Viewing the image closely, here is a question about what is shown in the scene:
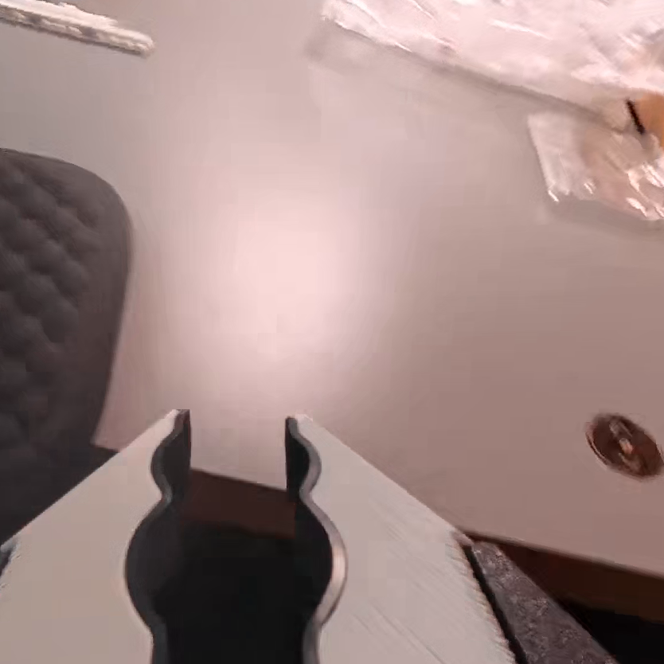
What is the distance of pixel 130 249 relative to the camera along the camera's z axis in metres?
0.27

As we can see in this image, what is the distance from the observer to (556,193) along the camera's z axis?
43.4cm

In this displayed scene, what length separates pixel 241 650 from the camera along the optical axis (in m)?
0.19

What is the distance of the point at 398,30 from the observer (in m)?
0.50

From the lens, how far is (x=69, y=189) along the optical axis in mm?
277

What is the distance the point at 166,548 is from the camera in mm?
96
